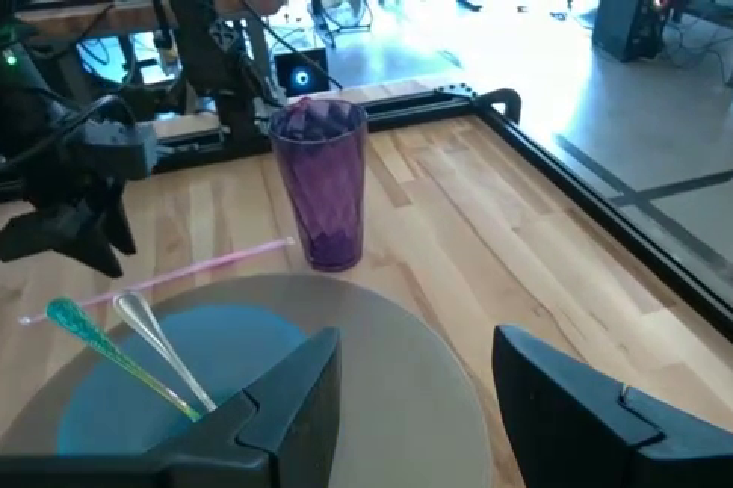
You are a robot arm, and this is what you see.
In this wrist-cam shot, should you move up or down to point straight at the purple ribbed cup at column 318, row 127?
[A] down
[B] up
[B] up
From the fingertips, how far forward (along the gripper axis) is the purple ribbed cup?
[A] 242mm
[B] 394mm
[B] 394mm
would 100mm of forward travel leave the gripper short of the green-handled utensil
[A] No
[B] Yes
[B] Yes
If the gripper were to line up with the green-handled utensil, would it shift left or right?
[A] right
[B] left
[B] left
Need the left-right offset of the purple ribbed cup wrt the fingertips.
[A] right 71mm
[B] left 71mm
[B] left 71mm
